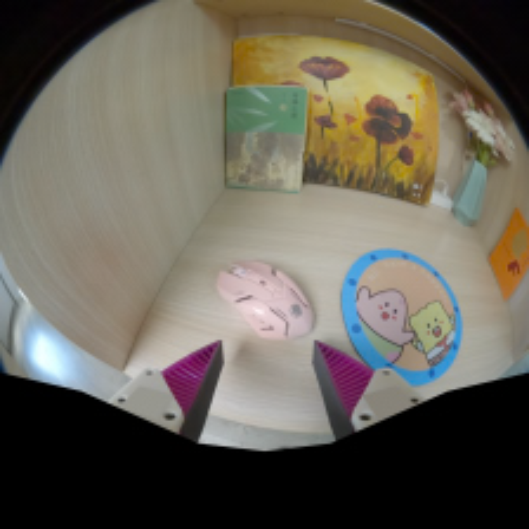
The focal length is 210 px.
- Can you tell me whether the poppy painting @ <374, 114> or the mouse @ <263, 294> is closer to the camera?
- Pretty sure it's the mouse.
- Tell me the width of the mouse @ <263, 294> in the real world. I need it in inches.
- 2.5 inches, roughly.
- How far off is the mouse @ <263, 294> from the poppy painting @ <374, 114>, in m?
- ~0.432 metres
